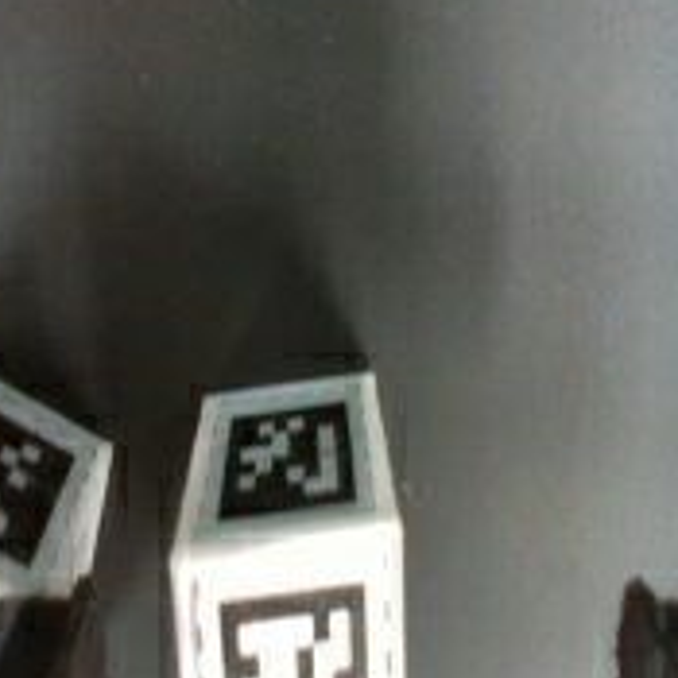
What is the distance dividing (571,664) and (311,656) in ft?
0.217

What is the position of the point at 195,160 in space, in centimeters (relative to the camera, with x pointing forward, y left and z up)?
(10.1, 2.4, 1.7)

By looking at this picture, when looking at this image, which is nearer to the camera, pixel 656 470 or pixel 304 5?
pixel 304 5

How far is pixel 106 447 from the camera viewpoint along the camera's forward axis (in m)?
0.108

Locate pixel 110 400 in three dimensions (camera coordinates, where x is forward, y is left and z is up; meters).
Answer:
(0.108, 0.041, -0.006)

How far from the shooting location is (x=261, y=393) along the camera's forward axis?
10.9 cm

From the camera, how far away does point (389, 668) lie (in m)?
0.086

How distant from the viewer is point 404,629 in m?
0.122

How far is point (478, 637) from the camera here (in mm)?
123

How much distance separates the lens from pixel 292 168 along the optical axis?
4.03 inches

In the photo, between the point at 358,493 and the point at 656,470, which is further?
the point at 656,470

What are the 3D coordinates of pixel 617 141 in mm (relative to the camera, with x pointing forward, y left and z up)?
(105, -47, 19)

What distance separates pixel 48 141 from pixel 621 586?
0.378 ft

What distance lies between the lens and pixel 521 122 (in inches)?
4.08

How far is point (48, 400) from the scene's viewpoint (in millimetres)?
107

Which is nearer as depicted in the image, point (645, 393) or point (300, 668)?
point (300, 668)

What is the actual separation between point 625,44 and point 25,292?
103 millimetres

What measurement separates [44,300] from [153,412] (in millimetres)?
21

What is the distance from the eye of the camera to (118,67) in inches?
3.82
